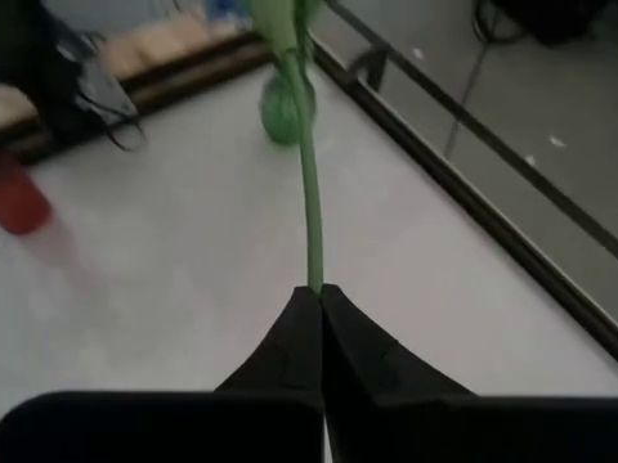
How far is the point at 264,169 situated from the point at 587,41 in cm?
230.0

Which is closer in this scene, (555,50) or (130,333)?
(130,333)

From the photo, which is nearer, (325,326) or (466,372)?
(325,326)

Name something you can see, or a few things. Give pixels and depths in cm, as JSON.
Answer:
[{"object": "dark frame rail", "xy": [471, 199], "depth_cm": 54.3}]

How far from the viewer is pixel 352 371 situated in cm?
7.1

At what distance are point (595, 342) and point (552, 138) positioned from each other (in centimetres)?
158.2

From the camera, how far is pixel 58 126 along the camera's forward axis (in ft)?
1.65

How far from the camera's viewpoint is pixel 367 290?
48.0 centimetres

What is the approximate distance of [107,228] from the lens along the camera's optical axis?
483 millimetres

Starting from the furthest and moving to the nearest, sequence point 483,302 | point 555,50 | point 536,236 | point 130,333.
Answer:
point 555,50
point 536,236
point 483,302
point 130,333

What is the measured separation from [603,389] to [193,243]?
46.5cm

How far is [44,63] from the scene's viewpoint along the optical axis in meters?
0.42

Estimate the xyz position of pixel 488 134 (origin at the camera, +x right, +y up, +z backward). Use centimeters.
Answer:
(73.7, 40.1, -178.7)

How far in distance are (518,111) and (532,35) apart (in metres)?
0.54

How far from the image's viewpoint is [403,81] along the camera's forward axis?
1.90 metres

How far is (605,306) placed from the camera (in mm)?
1452

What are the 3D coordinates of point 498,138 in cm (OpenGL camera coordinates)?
(77.6, 38.3, -178.1)

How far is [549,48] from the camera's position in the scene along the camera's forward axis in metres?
2.10
